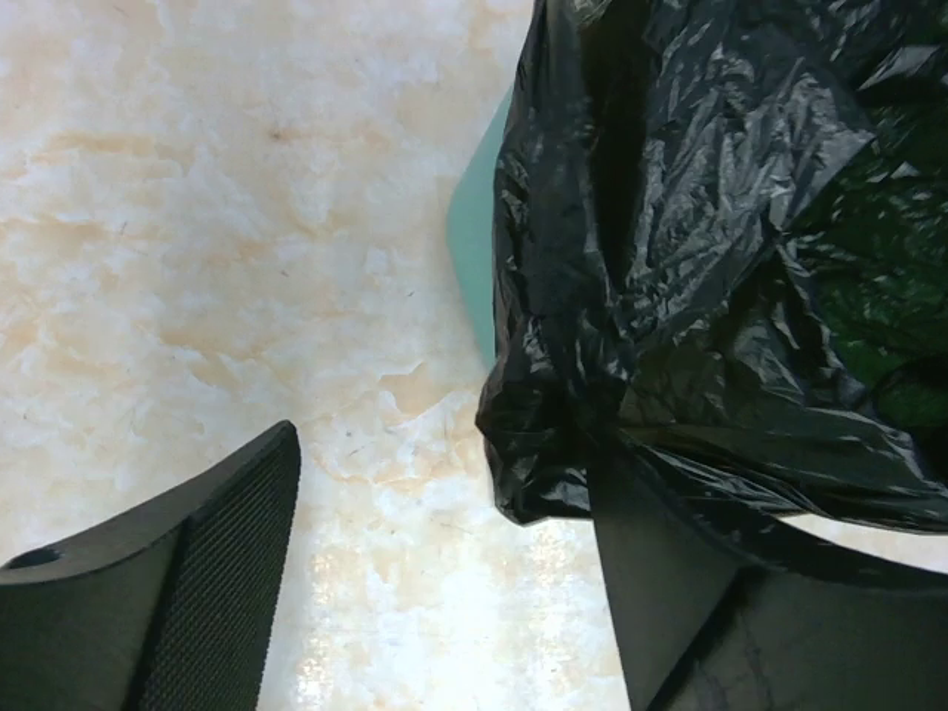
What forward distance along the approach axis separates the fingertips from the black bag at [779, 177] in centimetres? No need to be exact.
2 centimeters
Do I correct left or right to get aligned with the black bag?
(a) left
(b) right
b
